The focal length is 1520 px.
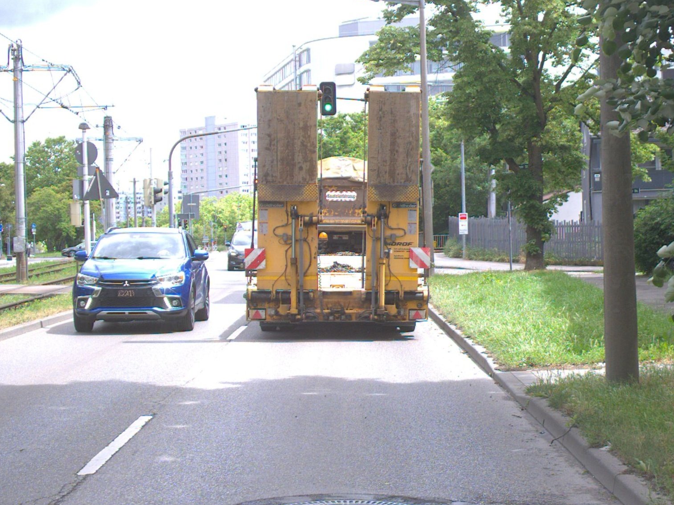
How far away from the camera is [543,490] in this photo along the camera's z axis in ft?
29.4

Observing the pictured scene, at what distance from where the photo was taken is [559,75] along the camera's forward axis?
146ft

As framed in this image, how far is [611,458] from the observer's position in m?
9.39

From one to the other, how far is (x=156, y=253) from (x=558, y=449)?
624 inches

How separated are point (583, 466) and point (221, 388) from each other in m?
5.73

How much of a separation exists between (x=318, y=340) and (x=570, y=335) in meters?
4.52

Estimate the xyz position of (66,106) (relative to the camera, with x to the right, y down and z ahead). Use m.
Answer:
(-9.10, -4.88, 51.44)

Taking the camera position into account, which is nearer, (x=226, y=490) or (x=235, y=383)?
(x=226, y=490)

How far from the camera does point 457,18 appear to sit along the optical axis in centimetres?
4359

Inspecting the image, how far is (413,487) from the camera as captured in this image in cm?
904

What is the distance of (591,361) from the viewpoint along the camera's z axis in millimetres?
15601

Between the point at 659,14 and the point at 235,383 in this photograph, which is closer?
the point at 659,14

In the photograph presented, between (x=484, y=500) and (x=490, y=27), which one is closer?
(x=484, y=500)

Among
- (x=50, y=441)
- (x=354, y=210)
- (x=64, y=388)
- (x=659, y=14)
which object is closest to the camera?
(x=659, y=14)

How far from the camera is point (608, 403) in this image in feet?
36.3

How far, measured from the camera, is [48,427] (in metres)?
11.8

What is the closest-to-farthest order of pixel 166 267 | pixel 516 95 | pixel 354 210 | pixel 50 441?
pixel 50 441, pixel 166 267, pixel 354 210, pixel 516 95

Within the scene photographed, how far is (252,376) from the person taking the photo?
52.5ft

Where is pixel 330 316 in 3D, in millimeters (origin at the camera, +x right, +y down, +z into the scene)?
(-90, 863, 20725)

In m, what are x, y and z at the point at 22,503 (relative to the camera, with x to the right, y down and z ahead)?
(-1.76, 1.39, 8.55)

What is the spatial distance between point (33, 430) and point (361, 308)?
9269 millimetres

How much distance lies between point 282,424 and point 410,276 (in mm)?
8680

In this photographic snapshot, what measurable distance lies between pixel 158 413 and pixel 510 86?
34.7 m
